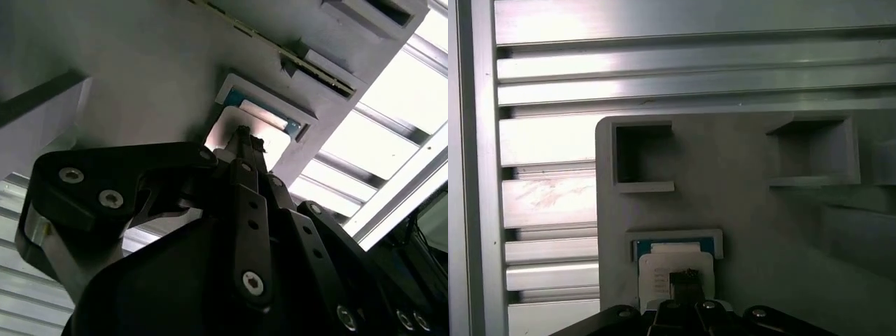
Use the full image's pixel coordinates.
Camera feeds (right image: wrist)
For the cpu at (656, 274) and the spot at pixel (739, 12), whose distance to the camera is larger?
spot at pixel (739, 12)
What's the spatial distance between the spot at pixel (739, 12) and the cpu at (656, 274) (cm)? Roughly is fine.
18
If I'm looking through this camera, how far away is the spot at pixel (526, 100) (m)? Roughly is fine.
0.19
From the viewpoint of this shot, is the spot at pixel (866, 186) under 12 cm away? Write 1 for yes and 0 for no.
0
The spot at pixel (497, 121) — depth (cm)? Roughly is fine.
19
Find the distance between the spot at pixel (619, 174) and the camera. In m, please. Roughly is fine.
0.15
